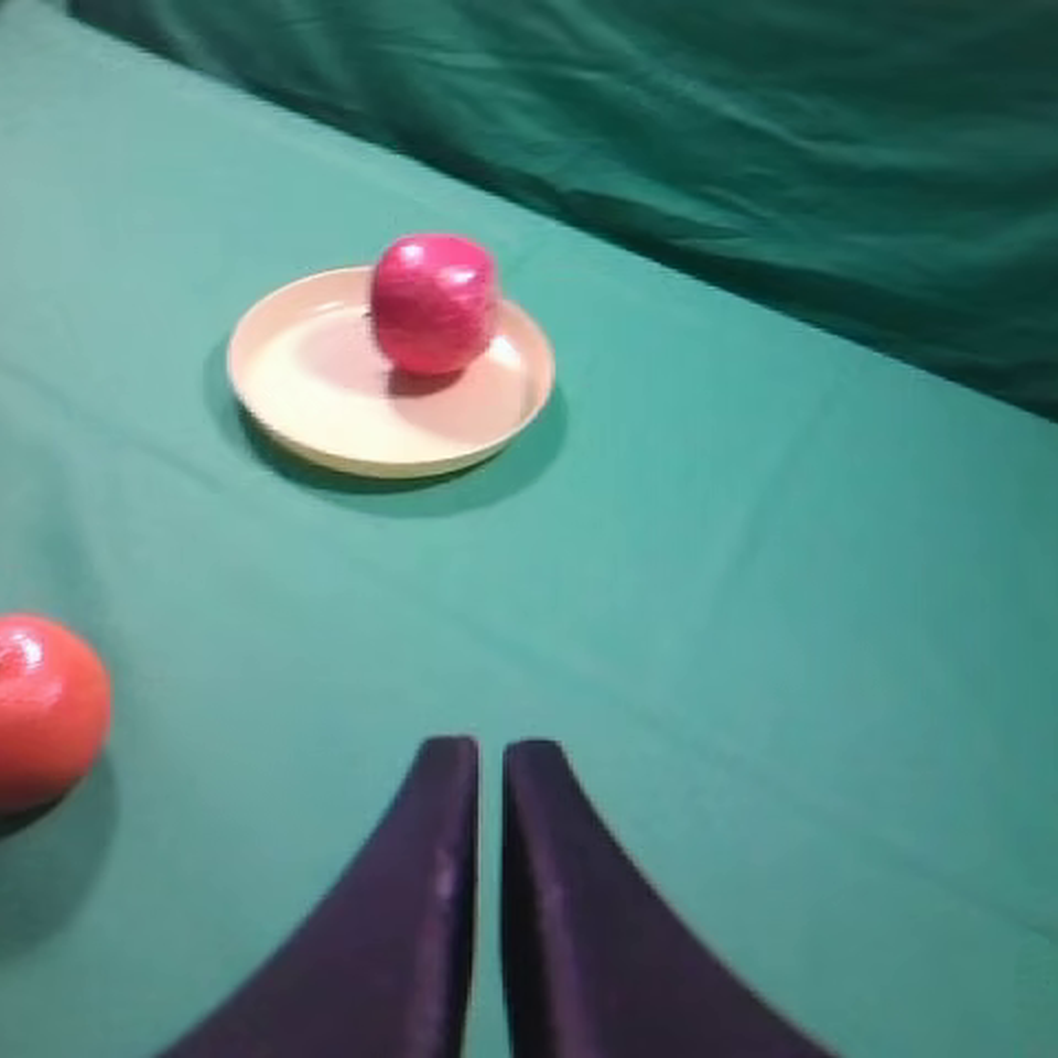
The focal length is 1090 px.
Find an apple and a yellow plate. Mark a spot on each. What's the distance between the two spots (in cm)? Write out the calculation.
Apple: at (433, 303), depth ~ 58.4 cm
Yellow plate: at (320, 397), depth ~ 62.4 cm
Difference in the image plane ~ 8.1 cm
Depth difference = 62.4 - 58.4 = 4.0 cm
Straight-line distance = sqrt(difference in the image plane**2 + depth difference**2) = sqrt(8.1**2 + 4.0**2) = 9.0 cm
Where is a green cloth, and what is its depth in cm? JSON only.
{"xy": [838, 574], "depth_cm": 57.2}
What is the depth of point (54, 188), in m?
0.761
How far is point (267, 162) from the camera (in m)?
0.819
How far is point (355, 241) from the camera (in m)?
0.752
